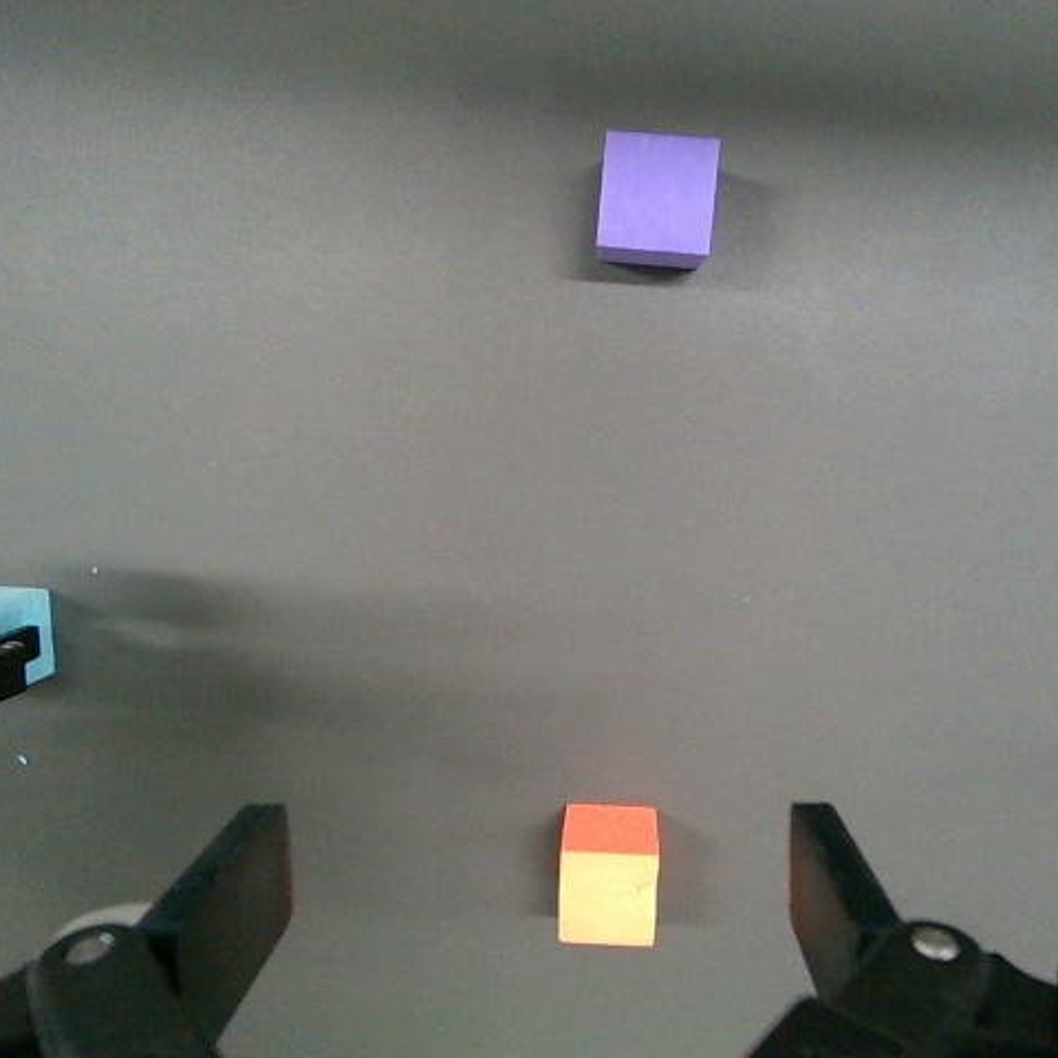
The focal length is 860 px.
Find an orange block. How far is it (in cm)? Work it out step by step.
Pixel: (609, 873)
Edge pixels: (609, 805), (609, 944)
Size in the image = 944 - 805 = 139 px
True size ≈ 8.4 cm
Distance = focal length · true size / size in the image = 860 · 8.4 / 139 = 52.0 cm
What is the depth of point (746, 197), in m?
0.51
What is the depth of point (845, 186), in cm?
50.4
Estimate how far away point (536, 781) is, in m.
0.58
